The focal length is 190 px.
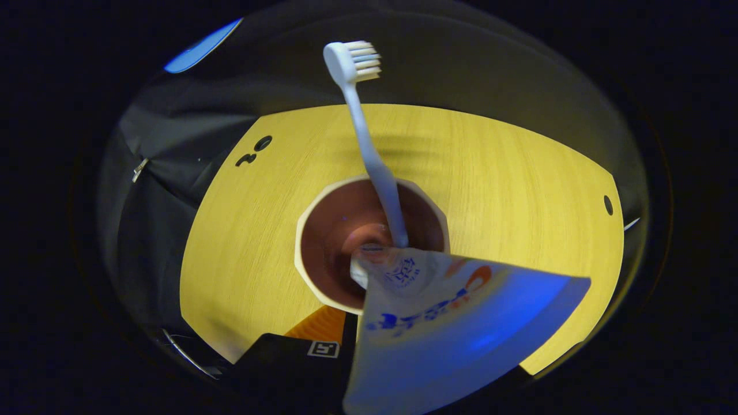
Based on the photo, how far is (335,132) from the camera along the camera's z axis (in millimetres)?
320

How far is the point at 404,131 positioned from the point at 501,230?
23.6 cm

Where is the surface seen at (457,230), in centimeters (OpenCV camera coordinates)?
(10.9, 2.6, 21.1)

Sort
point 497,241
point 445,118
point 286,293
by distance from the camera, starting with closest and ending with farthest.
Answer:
1. point 497,241
2. point 286,293
3. point 445,118

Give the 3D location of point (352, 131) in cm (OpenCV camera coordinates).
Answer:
(-3.1, -16.9, 31.3)

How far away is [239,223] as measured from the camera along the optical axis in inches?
10.98

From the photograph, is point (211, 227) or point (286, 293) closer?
point (286, 293)

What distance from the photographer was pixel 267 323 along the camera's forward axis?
200 millimetres

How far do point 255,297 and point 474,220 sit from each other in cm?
34.3

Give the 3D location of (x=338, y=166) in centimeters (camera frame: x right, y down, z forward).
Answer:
(-4.9, -8.2, 28.3)

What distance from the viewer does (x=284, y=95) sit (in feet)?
1.059

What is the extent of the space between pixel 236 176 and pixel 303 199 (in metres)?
0.227

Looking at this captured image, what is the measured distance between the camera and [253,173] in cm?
32.5

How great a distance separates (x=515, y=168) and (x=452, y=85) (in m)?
0.187

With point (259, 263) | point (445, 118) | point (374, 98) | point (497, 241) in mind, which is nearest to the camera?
point (497, 241)

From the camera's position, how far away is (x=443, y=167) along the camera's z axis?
249 mm

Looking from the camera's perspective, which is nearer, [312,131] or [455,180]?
[455,180]

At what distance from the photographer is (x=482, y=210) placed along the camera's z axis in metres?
0.213

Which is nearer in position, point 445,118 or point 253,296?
point 253,296

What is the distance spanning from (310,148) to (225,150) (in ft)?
1.446

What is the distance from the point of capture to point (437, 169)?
24.9 centimetres

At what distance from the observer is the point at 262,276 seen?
232 mm

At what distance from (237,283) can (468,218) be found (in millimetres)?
374
